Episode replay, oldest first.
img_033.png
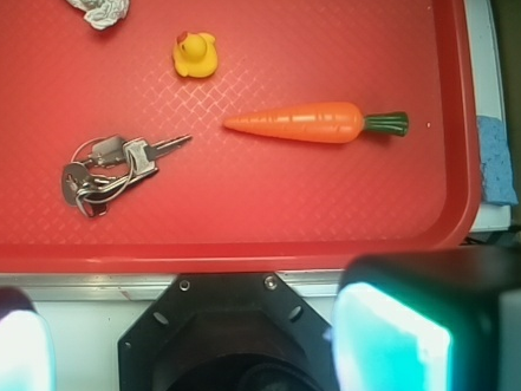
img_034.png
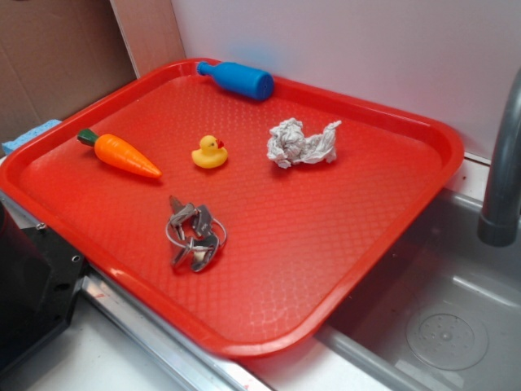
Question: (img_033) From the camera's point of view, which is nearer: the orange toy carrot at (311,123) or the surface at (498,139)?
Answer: The orange toy carrot at (311,123) is closer to the camera.

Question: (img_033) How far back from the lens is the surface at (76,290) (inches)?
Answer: Around 10.4 inches.

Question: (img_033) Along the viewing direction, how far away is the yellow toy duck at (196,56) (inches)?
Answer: Estimated at 10.1 inches.

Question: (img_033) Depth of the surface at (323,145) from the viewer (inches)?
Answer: Approximately 11.6 inches.

